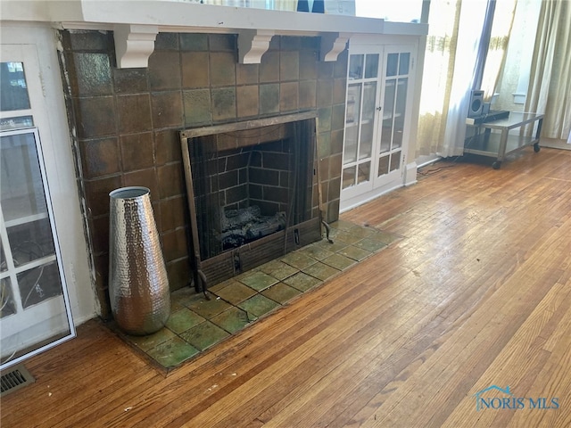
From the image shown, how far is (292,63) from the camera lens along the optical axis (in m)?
2.60

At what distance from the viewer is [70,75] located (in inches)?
69.5

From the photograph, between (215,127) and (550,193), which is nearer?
(215,127)

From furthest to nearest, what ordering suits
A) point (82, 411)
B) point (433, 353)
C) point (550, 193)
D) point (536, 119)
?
point (536, 119), point (550, 193), point (433, 353), point (82, 411)

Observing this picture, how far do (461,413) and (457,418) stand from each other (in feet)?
0.11

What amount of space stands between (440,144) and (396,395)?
151 inches

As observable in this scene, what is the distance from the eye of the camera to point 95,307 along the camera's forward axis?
2131 mm

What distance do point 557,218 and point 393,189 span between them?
1.33m

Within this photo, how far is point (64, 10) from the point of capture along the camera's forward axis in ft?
5.28

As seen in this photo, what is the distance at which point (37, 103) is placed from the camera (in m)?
1.76

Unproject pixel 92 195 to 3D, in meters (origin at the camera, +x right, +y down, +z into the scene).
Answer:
(-0.83, -0.08, 1.93)

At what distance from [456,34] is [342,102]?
7.45ft

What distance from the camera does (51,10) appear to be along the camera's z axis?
165 cm

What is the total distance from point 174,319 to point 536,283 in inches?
77.8

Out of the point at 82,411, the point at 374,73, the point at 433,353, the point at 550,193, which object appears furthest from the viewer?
the point at 550,193

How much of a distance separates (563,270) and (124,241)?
2.46 metres

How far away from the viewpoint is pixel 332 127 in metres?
3.01

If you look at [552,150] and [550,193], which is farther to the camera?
[552,150]

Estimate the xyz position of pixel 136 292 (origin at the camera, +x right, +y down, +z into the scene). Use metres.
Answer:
(-0.64, 0.34, 1.92)

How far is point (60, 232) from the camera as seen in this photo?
1939mm

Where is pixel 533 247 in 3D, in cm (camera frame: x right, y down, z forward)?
(164, 22, 295)

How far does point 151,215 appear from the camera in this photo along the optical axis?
6.34 ft

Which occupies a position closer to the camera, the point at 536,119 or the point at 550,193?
the point at 550,193
